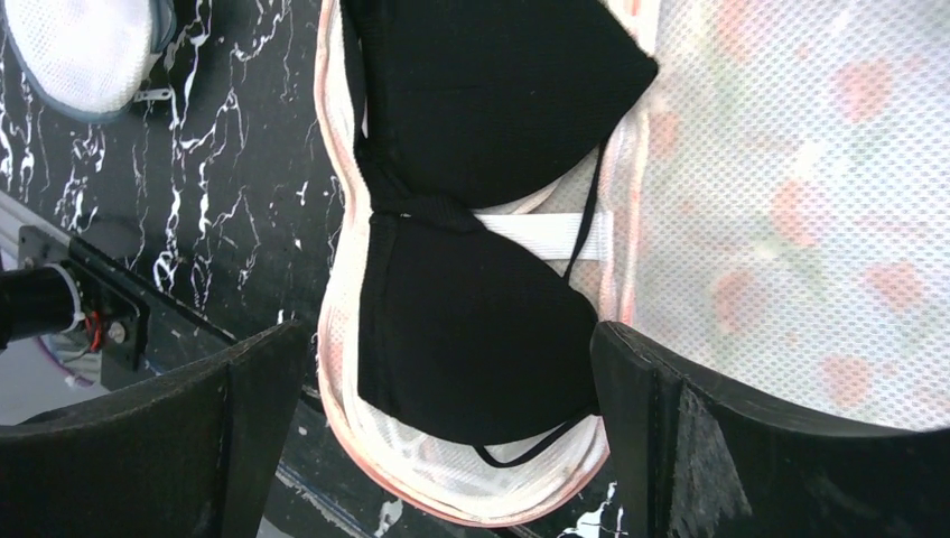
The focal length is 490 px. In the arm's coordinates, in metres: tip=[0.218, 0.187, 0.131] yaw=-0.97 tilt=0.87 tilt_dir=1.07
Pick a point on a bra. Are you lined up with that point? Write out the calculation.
Bra: at (482, 326)
Going straight down, the gripper lands at: (541, 289)
Offset right in the image ≈ -0.029 m
Offset up in the image ≈ -0.020 m
Image right, in the arm's axes = (cos(yaw), sin(yaw)) = (cos(-0.97), sin(-0.97)) = (0.565, -0.825)
Image up, in the arm's axes = (-sin(yaw), cos(yaw)) = (0.825, 0.565)
Move = offset right · image right + offset up · image up = -0.029 · (0.565, -0.825) + (-0.020) · (0.825, 0.565) = (-0.033, 0.013) m
Goal = tip + move = (0.218, 0.187) + (-0.033, 0.013) = (0.185, 0.200) m
Distance to move = √((-0.033)² + 0.013²) = 0.035 m
Lined up (within 0.02 m)? 0.035 ≥ 0.02, so no
